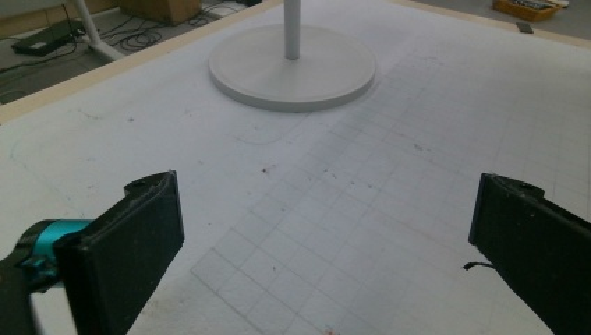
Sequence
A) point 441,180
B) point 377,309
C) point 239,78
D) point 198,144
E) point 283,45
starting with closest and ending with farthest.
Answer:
point 377,309
point 441,180
point 198,144
point 239,78
point 283,45

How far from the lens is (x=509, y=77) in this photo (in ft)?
1.269

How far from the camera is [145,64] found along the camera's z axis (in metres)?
0.383

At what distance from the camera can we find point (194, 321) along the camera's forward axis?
17.3cm

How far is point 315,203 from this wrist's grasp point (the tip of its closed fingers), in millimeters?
125

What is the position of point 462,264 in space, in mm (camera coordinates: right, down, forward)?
(113, 66, 204)

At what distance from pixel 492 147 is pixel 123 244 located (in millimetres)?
321

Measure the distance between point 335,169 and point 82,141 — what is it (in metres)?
0.234

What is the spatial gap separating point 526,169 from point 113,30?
2.551m

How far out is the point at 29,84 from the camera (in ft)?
5.047

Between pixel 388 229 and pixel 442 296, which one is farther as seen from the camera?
pixel 388 229

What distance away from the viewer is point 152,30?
212.9 cm

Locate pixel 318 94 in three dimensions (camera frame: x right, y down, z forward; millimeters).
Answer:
(24, -79, 326)

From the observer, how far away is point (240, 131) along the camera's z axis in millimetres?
295

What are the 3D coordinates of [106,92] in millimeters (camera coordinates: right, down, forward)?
(-212, -84, 336)

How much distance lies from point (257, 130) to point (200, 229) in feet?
0.386

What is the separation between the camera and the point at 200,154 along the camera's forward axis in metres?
0.271

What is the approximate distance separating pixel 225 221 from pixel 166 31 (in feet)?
7.600

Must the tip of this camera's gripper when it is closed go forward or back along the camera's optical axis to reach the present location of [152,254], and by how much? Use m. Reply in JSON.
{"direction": "back", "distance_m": 0.035}

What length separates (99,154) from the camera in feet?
0.878

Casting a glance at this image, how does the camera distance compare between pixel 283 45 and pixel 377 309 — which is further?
pixel 283 45

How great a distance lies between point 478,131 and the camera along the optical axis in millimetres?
305

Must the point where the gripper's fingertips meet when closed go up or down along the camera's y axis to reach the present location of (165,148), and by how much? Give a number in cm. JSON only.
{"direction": "up", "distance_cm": 2.5}

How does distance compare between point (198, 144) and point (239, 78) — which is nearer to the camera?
point (198, 144)

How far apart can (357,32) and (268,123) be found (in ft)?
0.876

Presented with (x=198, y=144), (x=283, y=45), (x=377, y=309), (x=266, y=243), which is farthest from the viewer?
(x=283, y=45)

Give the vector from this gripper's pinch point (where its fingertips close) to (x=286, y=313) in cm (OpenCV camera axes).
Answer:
(-1.5, 7.9, 6.5)
